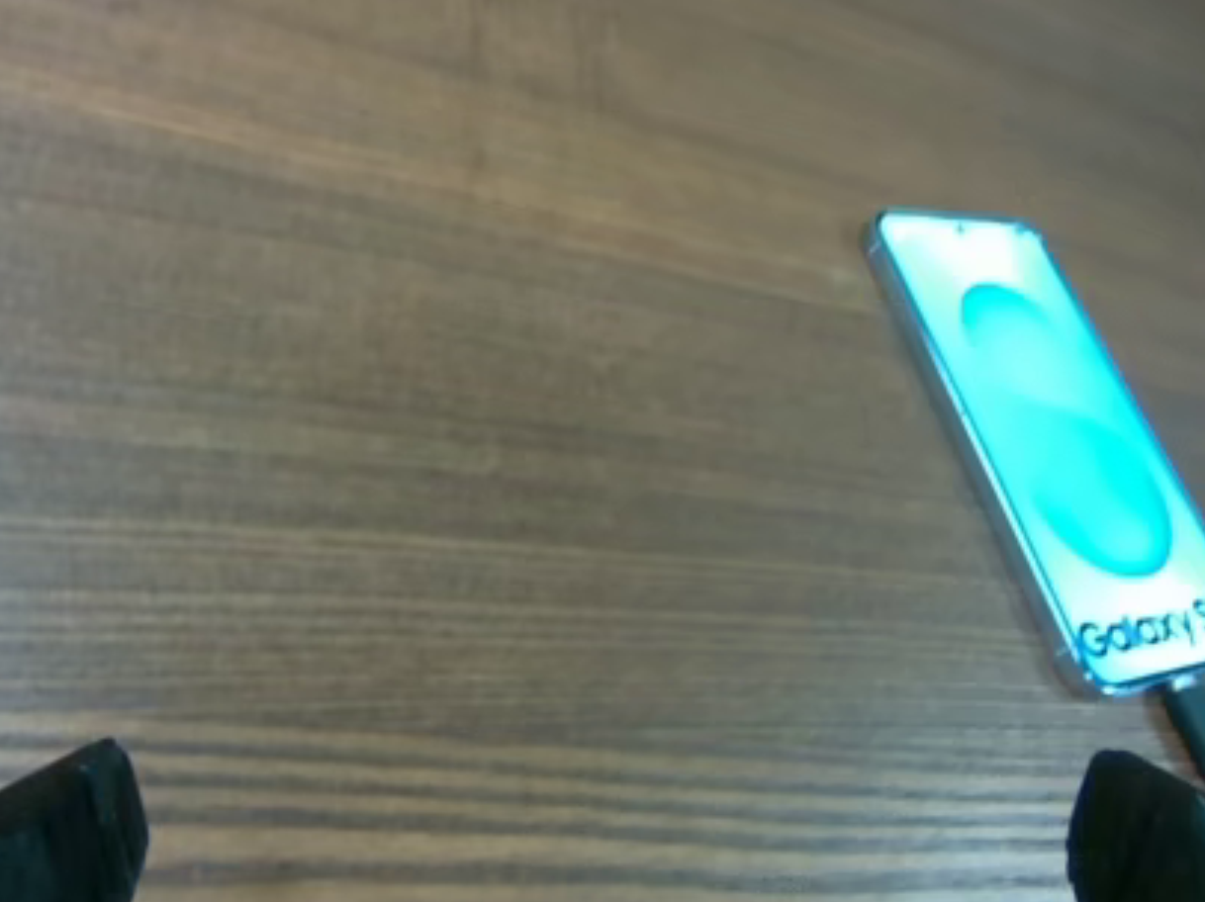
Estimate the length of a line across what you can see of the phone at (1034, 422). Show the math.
Physical span ≈ 14.5 cm
Edges: (915, 212), (1177, 674)
Span in pixels = sqrt((1177 - 915)^2 + (674 - 212)^2) = 531 px
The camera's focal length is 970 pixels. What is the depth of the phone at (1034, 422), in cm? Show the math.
Distance from the camera = focal length * physical span / span in pixels = 970 * 14.5 / 531 = 26.5 cm
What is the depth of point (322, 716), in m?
0.16
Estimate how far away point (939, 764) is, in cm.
20.2
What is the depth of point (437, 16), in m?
0.26
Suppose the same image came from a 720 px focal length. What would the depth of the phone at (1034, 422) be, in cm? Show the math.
Distance from the camera = focal length * physical span / span in pixels = 720 * 14.5 / 531 = 19.7 cm
